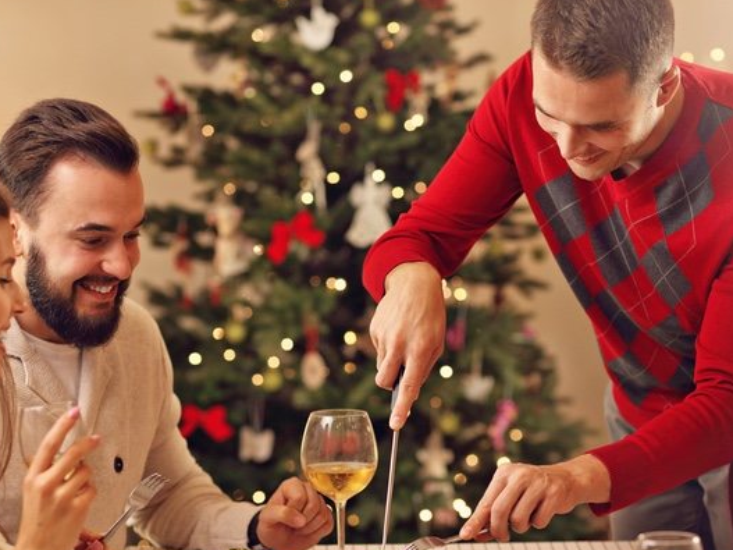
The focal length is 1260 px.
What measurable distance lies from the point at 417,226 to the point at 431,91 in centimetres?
189

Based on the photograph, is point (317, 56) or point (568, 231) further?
point (317, 56)

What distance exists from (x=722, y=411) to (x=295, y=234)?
2.22 metres

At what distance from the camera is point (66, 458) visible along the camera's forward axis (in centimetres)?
132

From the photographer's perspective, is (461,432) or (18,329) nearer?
(18,329)

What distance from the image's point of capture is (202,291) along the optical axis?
4.14 metres

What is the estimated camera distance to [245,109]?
3971 mm

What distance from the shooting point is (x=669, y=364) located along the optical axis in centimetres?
225

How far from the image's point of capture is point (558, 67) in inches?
70.4

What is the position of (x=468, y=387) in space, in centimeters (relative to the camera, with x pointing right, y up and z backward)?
(32, -36, -398)

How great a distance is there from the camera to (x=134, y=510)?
5.92 ft

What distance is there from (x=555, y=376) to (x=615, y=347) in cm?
191

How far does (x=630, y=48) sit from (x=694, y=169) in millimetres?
313

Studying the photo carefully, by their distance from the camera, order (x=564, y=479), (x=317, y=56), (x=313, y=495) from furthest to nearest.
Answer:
(x=317, y=56) > (x=313, y=495) > (x=564, y=479)

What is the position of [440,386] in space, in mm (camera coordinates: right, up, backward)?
(229, -346, -3898)

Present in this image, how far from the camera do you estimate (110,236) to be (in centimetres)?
221

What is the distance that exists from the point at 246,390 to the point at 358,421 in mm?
2217

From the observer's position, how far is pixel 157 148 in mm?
4355

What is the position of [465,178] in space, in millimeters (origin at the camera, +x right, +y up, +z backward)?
(179, 174, -2271)

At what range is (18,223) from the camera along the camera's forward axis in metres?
2.24

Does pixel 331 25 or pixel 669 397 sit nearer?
pixel 669 397

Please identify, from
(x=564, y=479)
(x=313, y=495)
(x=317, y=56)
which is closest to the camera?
(x=564, y=479)

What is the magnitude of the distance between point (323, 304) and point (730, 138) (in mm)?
2053
